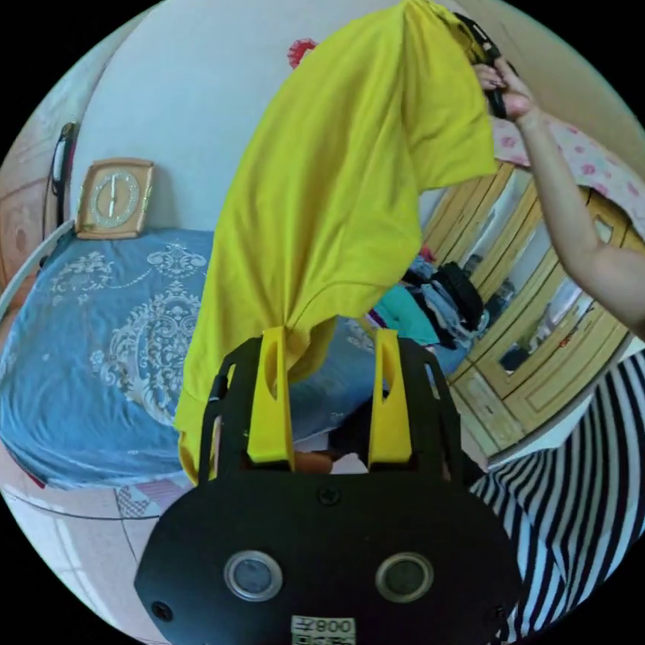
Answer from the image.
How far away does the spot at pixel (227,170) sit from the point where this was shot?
The spot at pixel (227,170) sits about 102.5 cm away.
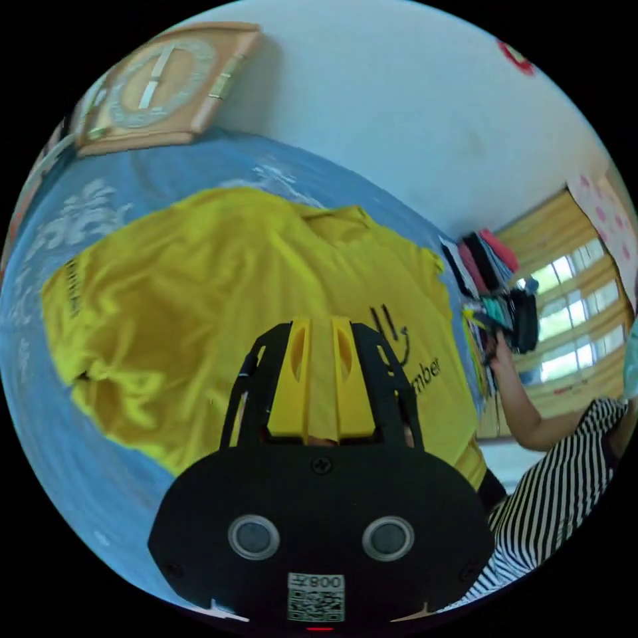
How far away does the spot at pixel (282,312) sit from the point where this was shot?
The spot at pixel (282,312) sits about 25.8 cm away.
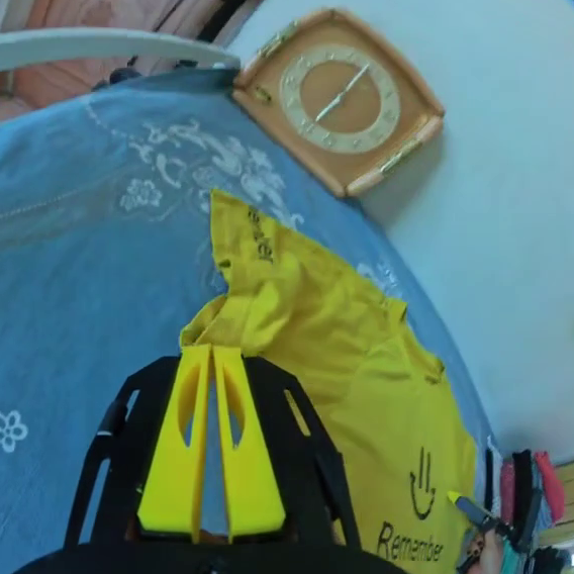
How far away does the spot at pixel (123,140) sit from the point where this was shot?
The spot at pixel (123,140) sits about 37.1 cm away.
